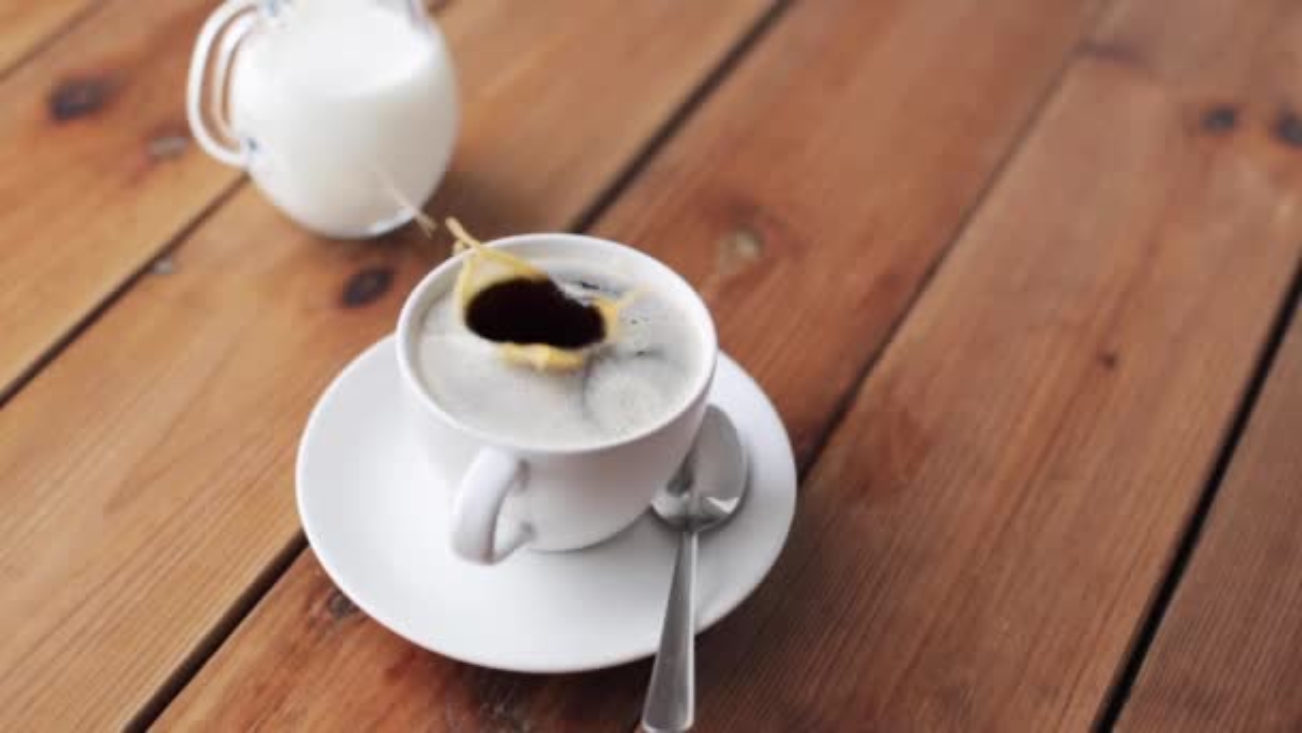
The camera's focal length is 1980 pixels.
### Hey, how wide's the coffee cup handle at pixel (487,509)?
2.2 centimeters.

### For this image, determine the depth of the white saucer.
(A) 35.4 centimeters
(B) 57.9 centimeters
B

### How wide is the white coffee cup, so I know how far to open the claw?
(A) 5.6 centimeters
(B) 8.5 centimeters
B

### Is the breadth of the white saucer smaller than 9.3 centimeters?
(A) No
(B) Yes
A

